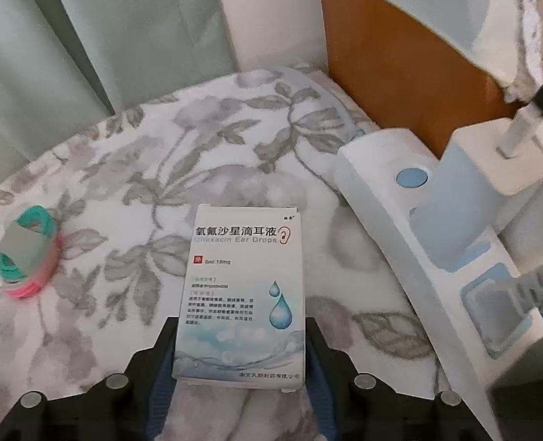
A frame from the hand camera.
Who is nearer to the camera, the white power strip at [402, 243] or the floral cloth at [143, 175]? white power strip
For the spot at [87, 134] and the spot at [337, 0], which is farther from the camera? spot at [87, 134]
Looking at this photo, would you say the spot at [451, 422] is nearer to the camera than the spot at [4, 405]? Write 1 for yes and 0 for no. 1
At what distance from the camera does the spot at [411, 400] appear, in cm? 6.9
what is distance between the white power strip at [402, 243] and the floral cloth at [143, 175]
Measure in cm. 18.0
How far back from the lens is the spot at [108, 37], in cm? 18.9
